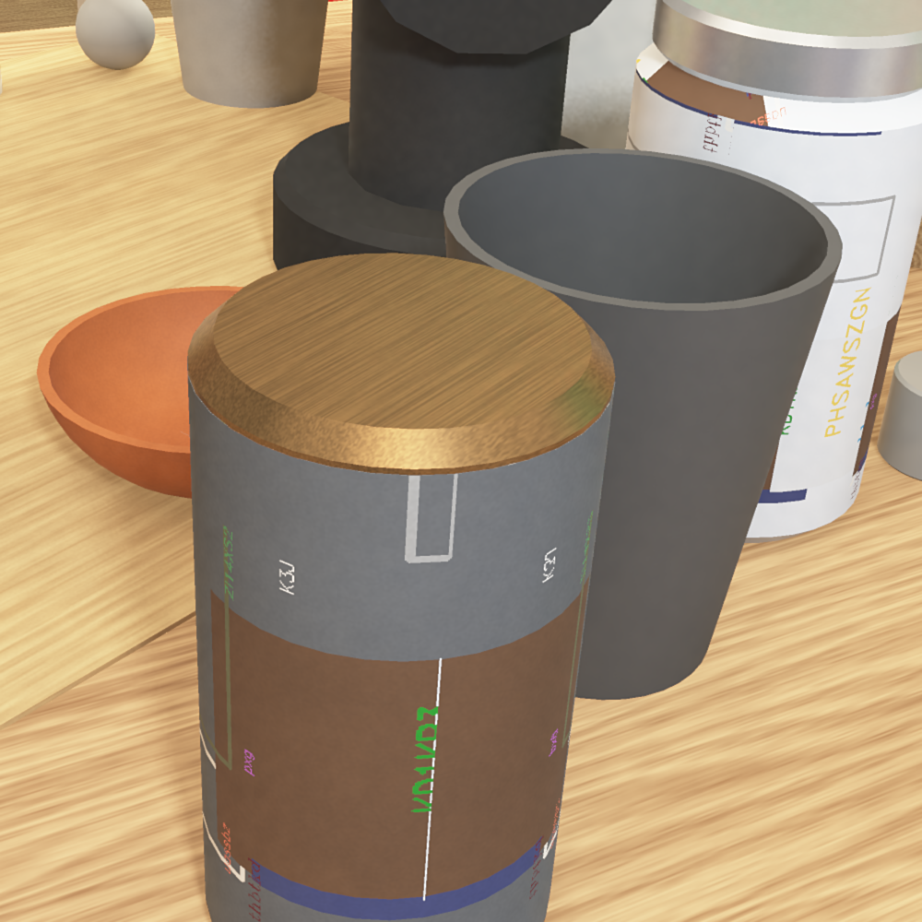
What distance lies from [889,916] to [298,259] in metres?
0.286

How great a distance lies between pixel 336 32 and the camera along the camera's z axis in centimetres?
77.3

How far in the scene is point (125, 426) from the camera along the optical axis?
43.7 centimetres

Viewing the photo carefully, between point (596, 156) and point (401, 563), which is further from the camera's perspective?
point (596, 156)

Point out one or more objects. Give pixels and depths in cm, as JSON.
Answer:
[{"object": "can", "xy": [390, 586], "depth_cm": 23.0}, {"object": "ball", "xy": [115, 32], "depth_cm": 68.1}]

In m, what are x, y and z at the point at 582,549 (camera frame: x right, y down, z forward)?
(0.019, 0.014, 0.248)

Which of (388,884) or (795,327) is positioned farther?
(795,327)

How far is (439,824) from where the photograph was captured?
0.257m

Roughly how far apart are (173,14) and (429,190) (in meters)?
0.226

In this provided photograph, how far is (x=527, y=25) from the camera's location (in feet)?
1.505

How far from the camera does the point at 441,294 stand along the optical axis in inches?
10.12

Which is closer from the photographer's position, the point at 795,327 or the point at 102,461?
the point at 795,327

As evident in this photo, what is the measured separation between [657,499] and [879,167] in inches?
3.91

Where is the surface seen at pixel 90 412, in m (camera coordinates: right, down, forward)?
(-0.100, -0.013, 0.430)

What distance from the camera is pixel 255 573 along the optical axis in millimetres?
237

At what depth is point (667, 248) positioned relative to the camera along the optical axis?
371 mm

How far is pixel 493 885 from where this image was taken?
0.271 metres

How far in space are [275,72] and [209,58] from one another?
2.7 cm
